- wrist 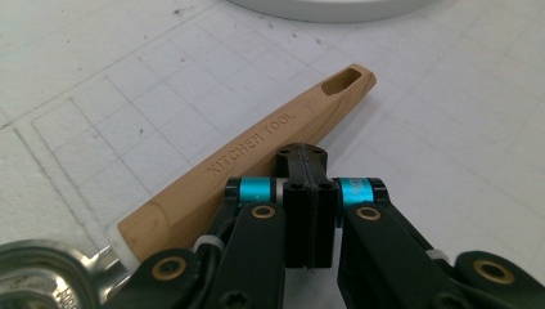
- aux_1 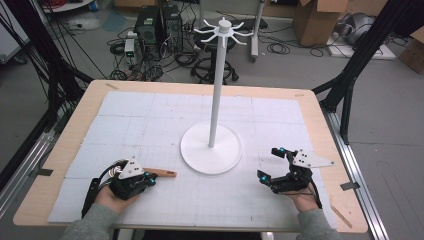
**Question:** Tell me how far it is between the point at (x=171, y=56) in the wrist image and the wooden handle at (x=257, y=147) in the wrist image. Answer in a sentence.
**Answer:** It comes to 9.2 cm.

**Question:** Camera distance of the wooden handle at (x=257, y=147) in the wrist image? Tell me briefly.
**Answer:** Close to 9.2 cm.

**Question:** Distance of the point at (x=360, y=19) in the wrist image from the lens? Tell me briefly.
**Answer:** Around 16.2 cm.

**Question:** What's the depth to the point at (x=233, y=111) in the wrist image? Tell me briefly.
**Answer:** Maybe 13.1 cm.

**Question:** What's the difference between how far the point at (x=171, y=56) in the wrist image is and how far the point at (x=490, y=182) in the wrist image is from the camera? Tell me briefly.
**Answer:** Estimated 3.9 cm.

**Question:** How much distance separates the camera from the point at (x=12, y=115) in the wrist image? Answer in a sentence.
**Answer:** It's roughly 13.1 cm from the lens.

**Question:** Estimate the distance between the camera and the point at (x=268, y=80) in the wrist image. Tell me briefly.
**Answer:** 14.1 cm from the camera.

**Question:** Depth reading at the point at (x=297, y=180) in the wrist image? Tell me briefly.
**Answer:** About 7.6 cm.

